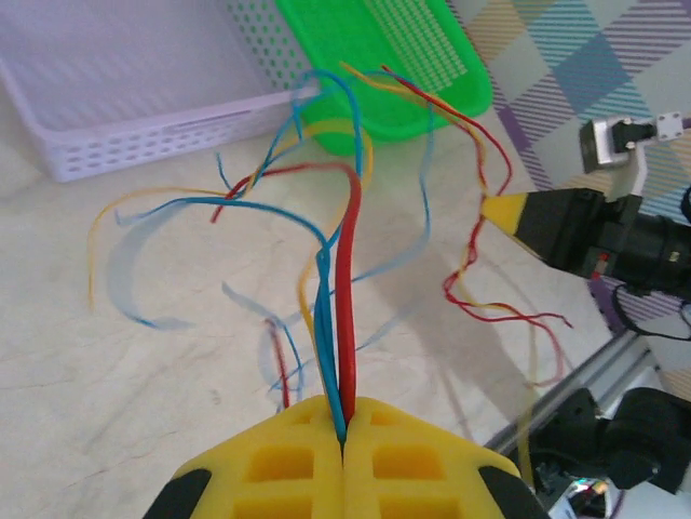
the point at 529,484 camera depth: 460mm
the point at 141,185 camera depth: 375mm
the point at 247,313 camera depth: 382mm
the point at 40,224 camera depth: 325mm
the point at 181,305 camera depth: 356mm
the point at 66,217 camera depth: 336mm
